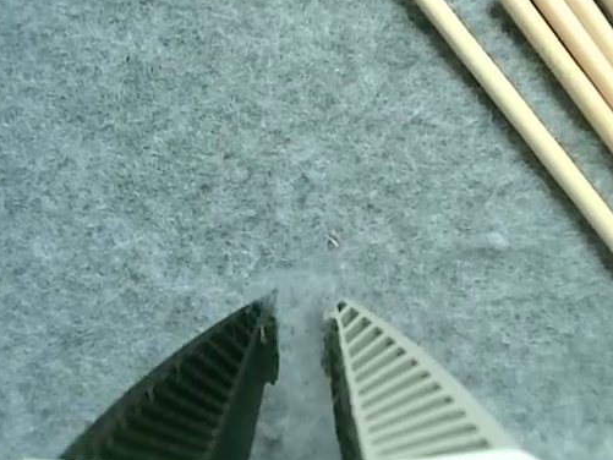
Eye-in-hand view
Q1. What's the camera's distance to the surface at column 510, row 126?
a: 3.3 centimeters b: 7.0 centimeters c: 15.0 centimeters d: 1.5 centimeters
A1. c

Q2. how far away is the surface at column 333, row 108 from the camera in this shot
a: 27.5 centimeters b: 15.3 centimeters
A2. b

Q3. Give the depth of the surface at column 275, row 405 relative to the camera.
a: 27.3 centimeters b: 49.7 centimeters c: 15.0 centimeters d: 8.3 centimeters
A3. c

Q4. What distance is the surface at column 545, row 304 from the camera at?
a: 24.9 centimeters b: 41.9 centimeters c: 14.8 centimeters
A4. c

